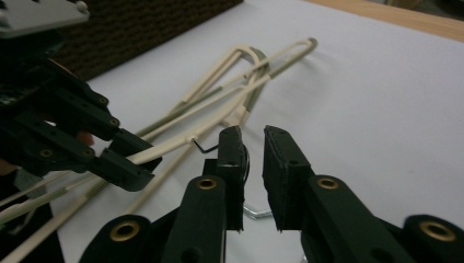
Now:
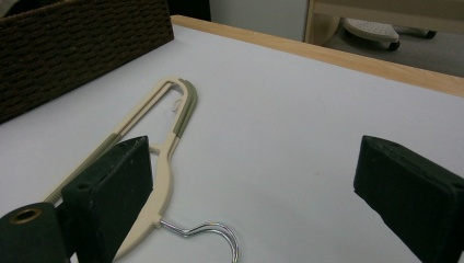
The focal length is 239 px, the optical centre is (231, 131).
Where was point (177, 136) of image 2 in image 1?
[247, 110]
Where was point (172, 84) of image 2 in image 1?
[242, 53]
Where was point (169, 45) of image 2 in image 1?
[238, 9]
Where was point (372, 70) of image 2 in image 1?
out of view
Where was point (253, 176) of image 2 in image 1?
[332, 165]
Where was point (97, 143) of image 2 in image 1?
[167, 109]
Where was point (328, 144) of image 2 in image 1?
[431, 137]
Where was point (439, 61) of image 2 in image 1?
out of view
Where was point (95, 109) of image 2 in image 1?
[165, 74]
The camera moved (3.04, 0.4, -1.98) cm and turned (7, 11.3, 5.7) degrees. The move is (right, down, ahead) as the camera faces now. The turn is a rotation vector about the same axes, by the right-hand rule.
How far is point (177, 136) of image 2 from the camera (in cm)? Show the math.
In image 1: (247, 110)
Lens distortion: small
Corrected for the turn = (247, 110) rotated by (-7, -11.3, -5.7) degrees = (199, 140)
Disparity in x = 199 - 177 = 22 px
Pixels from centre = 199 - 231 = -32 px
Depth = (focal length · move right - pixels from centre · move ahead) / disparity = (239 · 3.04 - (-32) · (-1.98)) / 22 = (726.56 - 63.36) / 22 = 663.2 / 22 = 30.1 cm
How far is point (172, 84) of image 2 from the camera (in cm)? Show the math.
In image 1: (242, 53)
Lens distortion: small
Corrected for the turn = (242, 53) rotated by (-7, -11.3, -5.7) degrees = (189, 85)
Disparity in x = 189 - 172 = 17 px
Pixels from centre = 189 - 231 = -42 px
Depth = (focal length · move right - pixels from centre · move ahead) / disparity = (239 · 3.04 - (-42) · (-1.98)) / 17 = (726.56 - 83.16) / 17 = 643.4 / 17 = 37.8 cm
